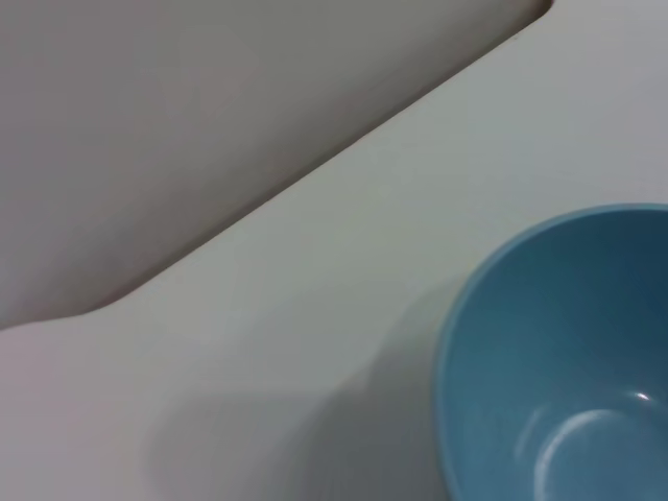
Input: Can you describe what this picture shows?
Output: A blue bowl, partly cut off by the edge of the photo, sits on a plain whitish surface with soft shadows beside it, and a greyish area fills the upper left.
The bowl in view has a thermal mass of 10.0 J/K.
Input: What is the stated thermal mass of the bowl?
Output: 10.0 J/K
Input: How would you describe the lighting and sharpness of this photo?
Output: Dim lighting and slightly blurry
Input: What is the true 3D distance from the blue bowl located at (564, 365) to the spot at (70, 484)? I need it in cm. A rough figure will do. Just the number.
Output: 19
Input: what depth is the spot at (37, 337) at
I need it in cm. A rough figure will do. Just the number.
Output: 28
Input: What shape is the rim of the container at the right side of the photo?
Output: The rim is rounded, like part of a circle.
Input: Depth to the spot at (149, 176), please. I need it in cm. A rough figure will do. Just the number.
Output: 29
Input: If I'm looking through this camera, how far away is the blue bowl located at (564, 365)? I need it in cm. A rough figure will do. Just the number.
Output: 23
